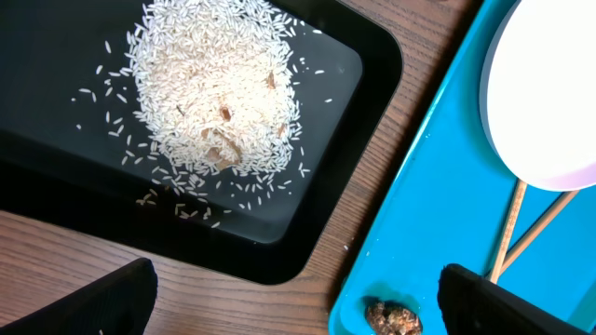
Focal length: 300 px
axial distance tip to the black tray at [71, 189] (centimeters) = 10.7
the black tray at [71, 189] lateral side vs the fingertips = left
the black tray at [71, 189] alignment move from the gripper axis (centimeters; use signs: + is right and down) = (-15.6, 3.1)
